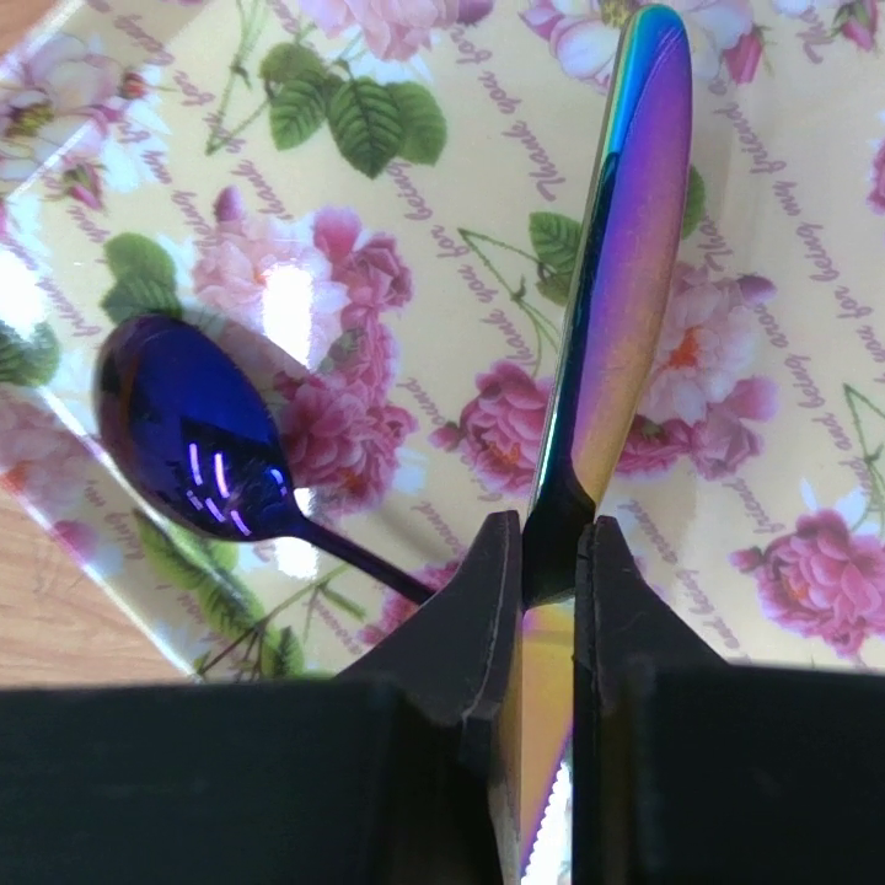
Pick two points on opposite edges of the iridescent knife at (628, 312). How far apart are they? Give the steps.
Actual size ≈ 1.7 cm
Endpoints: (568, 301), (661, 319)
Size in pixels = sqrt((661 - 568)^2 + (319 - 301)^2) = 95 px
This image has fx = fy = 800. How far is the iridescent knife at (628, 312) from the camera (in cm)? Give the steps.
Depth = focal length * actual size / size in pixels = 800 * 1.7 / 95 = 14.3 cm
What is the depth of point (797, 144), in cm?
14.9
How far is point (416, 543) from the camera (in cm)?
17.8
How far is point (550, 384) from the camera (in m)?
0.165
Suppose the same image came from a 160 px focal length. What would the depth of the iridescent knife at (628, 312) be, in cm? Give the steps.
Depth = focal length * actual size / size in pixels = 160 * 1.7 / 95 = 2.9 cm
